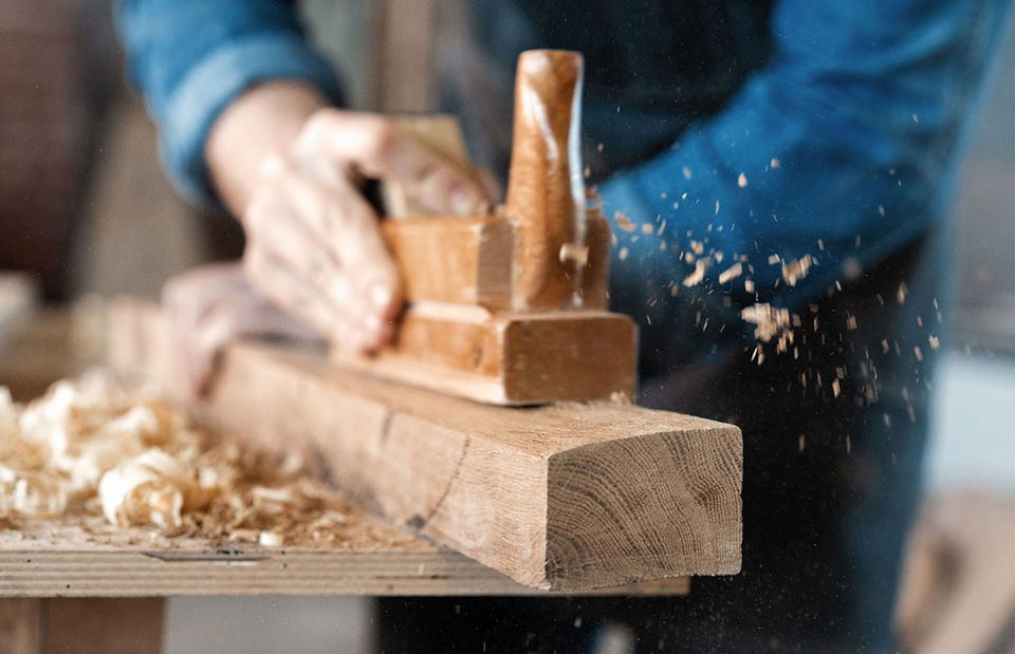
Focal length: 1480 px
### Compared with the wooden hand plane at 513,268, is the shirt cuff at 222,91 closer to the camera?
no

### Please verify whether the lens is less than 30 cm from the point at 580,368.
no

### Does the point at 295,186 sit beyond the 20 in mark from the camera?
yes

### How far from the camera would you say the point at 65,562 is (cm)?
59.7 cm

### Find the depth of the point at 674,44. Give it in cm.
60.1 cm

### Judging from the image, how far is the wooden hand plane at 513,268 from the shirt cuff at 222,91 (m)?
0.394 m

